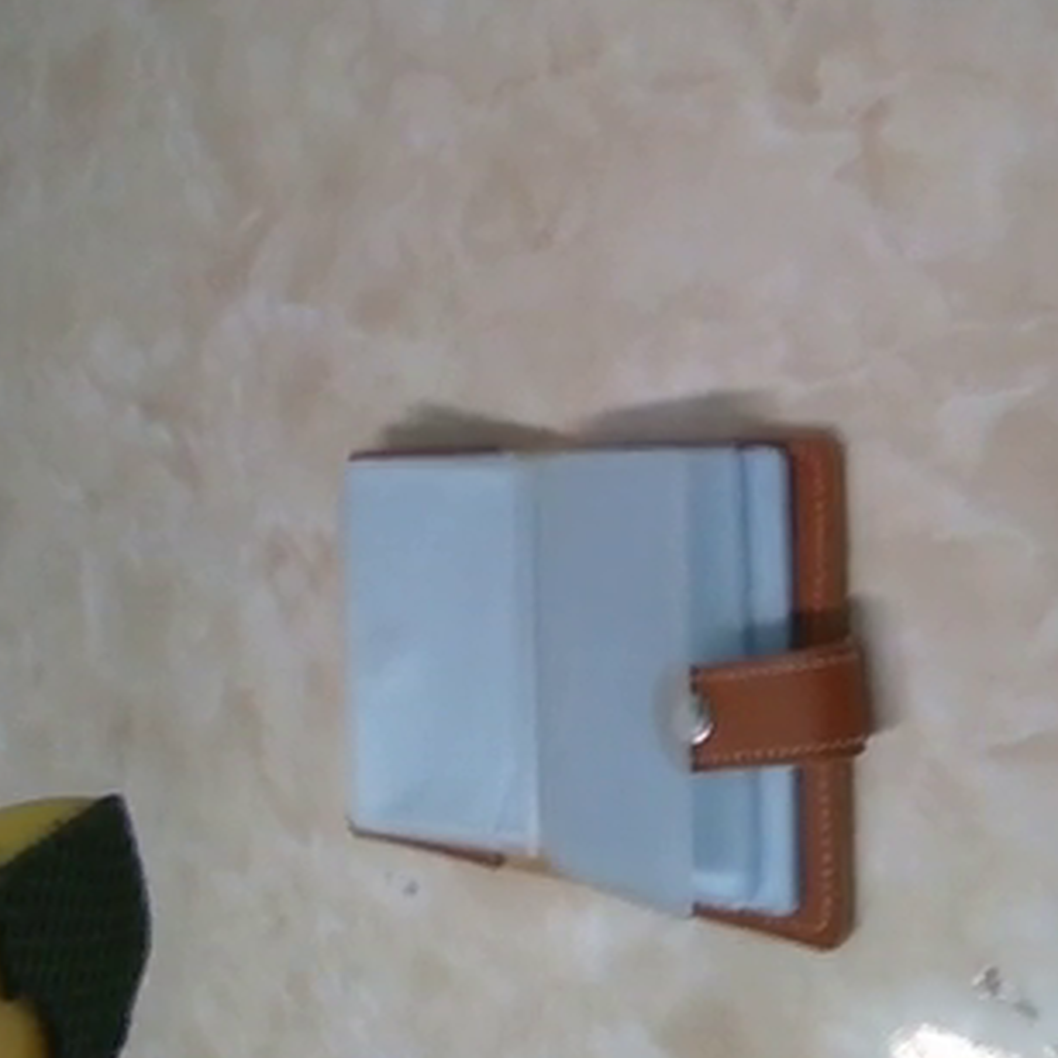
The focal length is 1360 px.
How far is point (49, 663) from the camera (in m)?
0.508
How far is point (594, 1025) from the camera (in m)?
0.318
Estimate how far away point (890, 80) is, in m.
0.279
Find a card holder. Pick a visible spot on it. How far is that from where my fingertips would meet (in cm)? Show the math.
Where the fingertips would meet: at (740, 864), depth ≈ 9.3 cm
Card holder: at (635, 735), depth ≈ 28.7 cm
Forward = object depth − fingertip depth = 28.7 − 9.3 = 19.4 cm
Right of the fingertips ≈ -2.1 cm
Down from the fingertips ≈ 4.6 cm
Straight-line distance = √(forward² + right² + down²) = √(19.4² + (-2.1)² + 4.6²) = 20.0 cm
